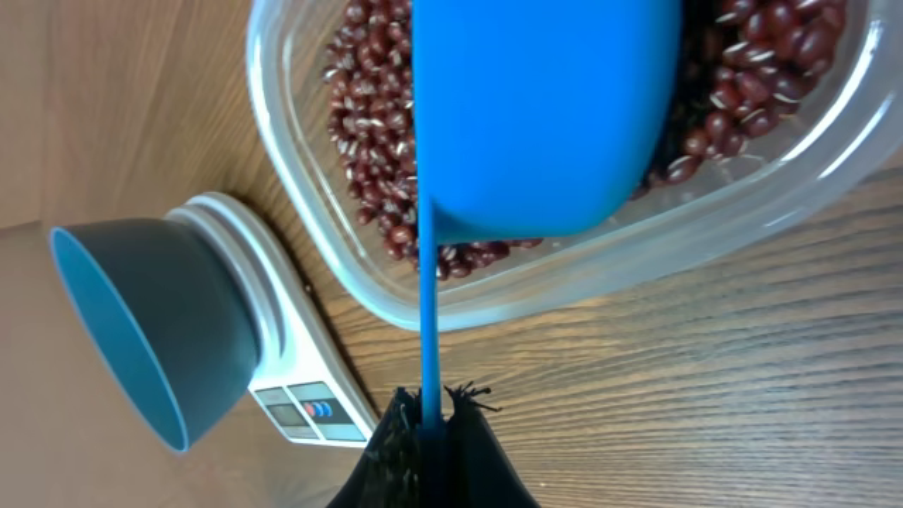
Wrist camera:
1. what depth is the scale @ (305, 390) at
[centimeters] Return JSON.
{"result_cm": 34.4}
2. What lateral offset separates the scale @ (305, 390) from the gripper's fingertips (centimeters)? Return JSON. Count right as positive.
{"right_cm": -10.8}
